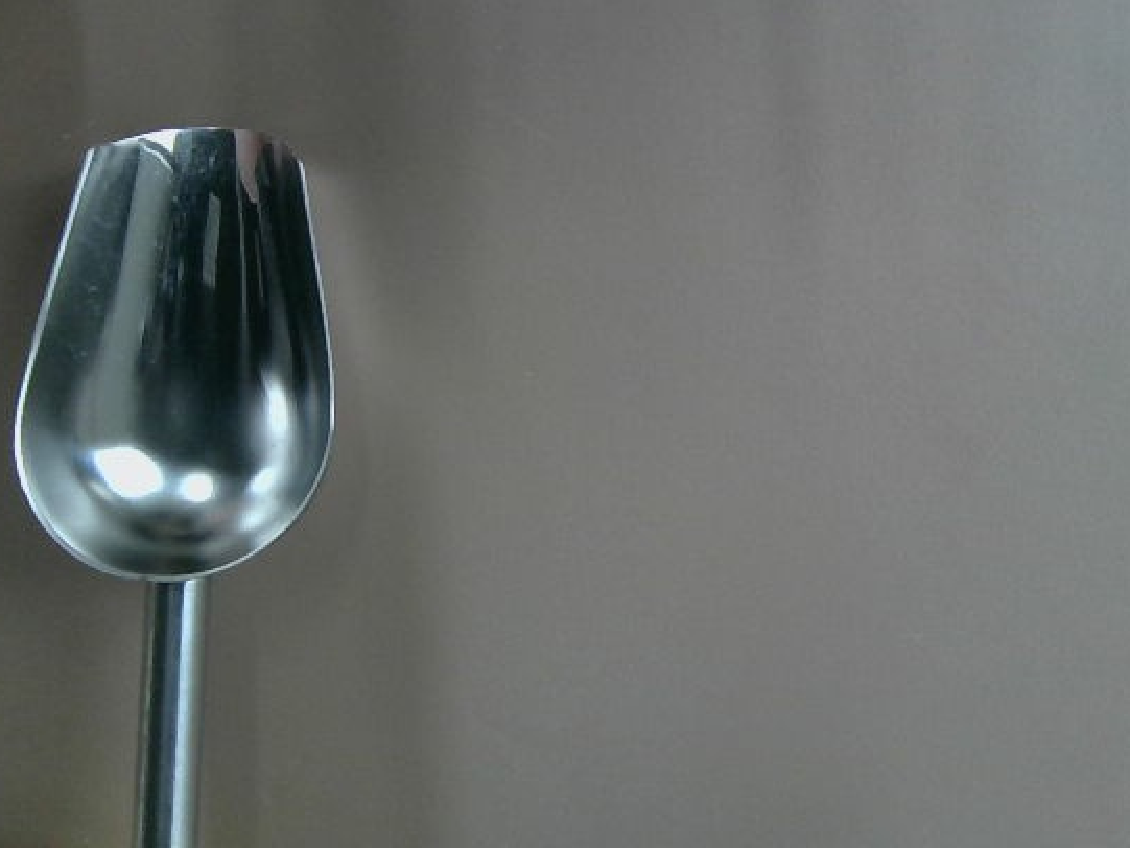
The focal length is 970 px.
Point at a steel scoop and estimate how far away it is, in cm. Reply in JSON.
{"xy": [176, 387], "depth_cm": 31.6}
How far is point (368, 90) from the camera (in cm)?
34.2
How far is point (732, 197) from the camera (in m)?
0.354
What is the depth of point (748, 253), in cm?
35.6
